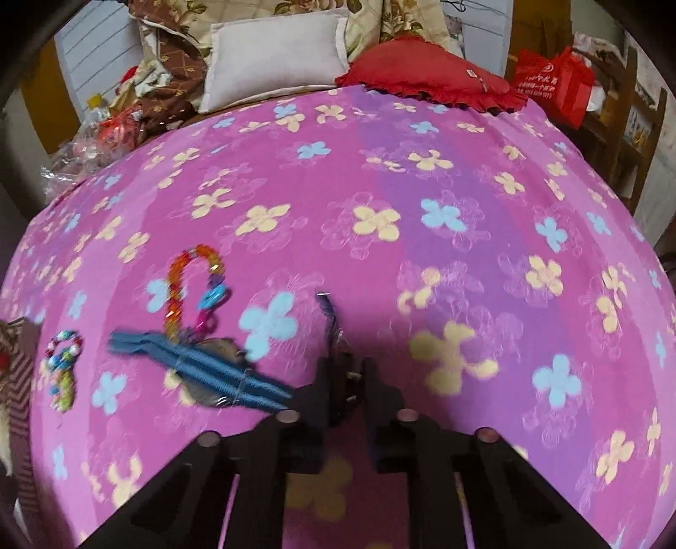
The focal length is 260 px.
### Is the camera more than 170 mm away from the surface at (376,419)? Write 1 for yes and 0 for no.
0

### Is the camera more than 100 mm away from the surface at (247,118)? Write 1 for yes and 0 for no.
1

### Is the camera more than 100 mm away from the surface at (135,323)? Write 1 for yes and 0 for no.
1

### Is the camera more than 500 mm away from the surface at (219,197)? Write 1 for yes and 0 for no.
0

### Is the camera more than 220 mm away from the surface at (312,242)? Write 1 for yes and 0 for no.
0

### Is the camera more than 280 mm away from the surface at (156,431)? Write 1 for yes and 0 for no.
0

